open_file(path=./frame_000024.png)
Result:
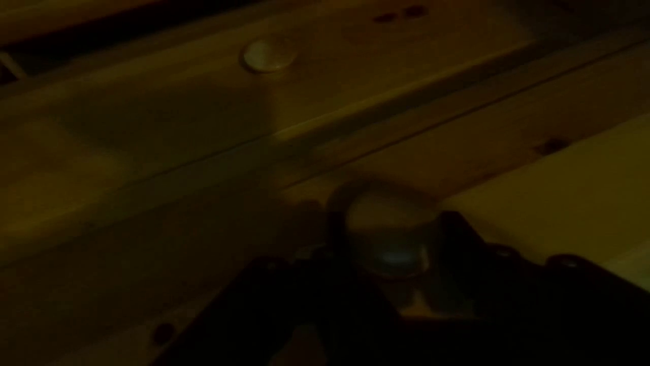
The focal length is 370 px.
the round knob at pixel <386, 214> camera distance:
15.8 cm
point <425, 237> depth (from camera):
15.1 cm
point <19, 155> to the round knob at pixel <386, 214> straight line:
30.1 cm
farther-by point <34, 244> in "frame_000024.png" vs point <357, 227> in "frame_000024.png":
9.3 cm
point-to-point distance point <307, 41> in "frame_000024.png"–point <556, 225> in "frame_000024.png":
26.3 cm
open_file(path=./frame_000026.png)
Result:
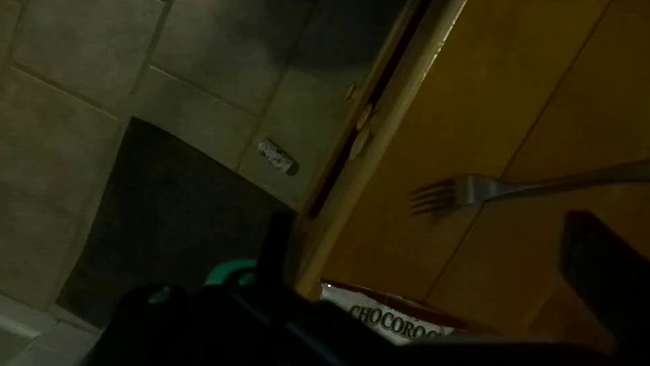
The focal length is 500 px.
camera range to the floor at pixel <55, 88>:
117.6 cm
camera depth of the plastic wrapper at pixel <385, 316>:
35.5 cm
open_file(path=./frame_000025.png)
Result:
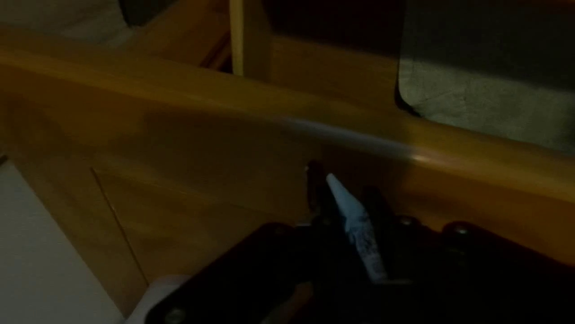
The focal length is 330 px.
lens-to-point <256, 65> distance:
34.6 cm
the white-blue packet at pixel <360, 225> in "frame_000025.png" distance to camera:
12.9 cm
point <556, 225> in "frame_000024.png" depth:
17.0 cm
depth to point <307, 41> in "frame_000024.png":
34.6 cm
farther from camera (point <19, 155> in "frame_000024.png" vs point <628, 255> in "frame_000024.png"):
point <19, 155> in "frame_000024.png"
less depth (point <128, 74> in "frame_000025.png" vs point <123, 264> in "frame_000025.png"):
point <128, 74> in "frame_000025.png"
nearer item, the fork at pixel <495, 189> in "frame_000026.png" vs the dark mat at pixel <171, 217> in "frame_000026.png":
the fork
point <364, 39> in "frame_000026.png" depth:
108.9 cm
